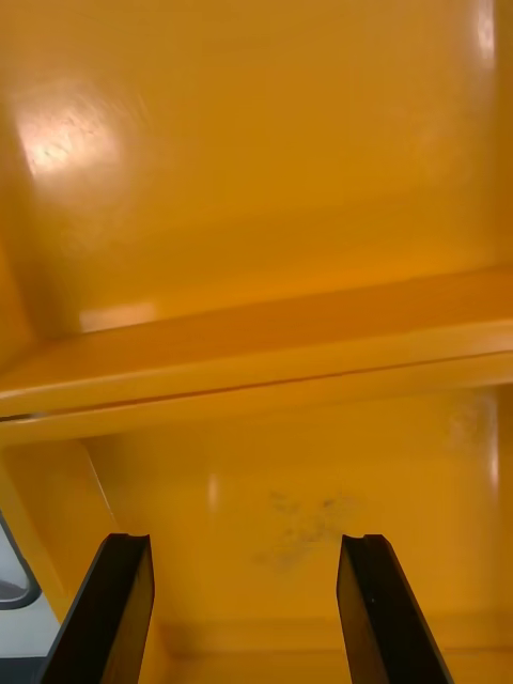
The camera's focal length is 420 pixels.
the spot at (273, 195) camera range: 22.5 centimetres
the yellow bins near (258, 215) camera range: 22.9 centimetres
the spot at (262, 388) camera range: 19.5 centimetres
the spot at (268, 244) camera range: 23.4 centimetres
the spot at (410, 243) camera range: 22.6 centimetres
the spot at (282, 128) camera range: 21.2 centimetres
